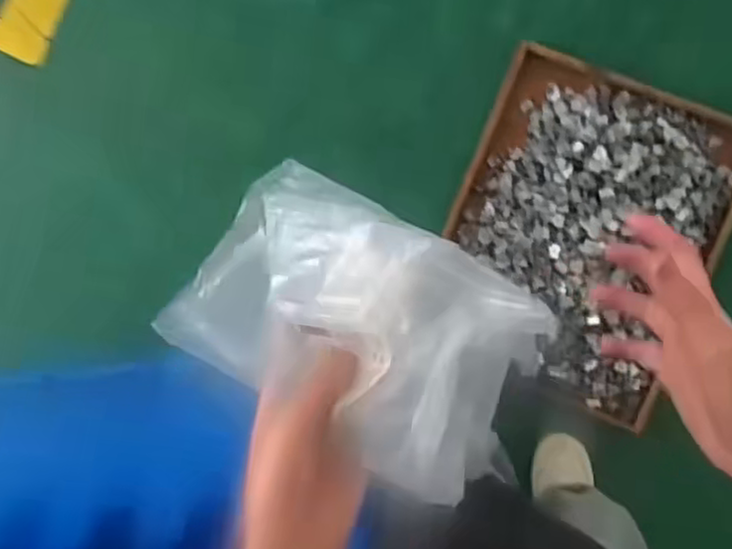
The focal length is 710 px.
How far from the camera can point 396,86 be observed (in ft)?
4.00

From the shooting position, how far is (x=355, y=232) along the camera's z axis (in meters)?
0.32

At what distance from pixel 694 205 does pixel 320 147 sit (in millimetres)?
637

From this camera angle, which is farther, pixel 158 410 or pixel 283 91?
pixel 283 91

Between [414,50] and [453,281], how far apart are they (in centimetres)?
96.4

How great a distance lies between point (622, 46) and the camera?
1085 millimetres

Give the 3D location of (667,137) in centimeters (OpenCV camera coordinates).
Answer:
(43.9, -19.9, 101.2)

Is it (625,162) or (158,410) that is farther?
(158,410)

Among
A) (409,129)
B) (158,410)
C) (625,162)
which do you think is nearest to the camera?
(625,162)

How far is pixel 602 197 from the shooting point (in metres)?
1.01

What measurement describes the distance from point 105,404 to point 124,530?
0.20 m

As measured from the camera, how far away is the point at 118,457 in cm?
108.6

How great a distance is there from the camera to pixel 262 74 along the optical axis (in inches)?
51.60

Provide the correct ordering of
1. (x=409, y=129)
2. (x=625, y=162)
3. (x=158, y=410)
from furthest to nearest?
1. (x=409, y=129)
2. (x=158, y=410)
3. (x=625, y=162)

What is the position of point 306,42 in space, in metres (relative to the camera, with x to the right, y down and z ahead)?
(-0.104, -0.411, 1.267)

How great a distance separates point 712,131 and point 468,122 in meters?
0.37

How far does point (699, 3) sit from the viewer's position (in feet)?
4.11

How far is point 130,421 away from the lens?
1.09m

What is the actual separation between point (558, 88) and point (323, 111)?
428 mm

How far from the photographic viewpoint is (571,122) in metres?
1.03

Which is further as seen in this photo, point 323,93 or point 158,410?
point 323,93

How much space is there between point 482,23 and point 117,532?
0.98 meters

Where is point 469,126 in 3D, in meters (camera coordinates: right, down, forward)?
(0.173, -0.245, 1.173)
